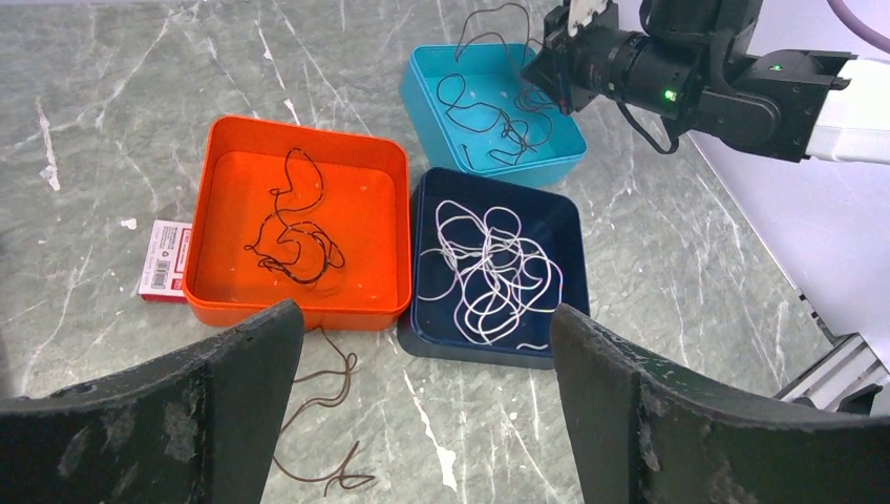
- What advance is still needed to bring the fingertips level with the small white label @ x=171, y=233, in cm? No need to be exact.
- roughly 18 centimeters
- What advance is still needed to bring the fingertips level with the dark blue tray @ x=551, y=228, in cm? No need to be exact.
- roughly 28 centimeters
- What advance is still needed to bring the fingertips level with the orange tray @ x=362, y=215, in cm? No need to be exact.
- roughly 25 centimeters
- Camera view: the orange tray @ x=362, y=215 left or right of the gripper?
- left
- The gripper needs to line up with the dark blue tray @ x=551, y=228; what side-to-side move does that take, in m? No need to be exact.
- 0.13 meters right
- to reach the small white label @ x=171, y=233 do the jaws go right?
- no
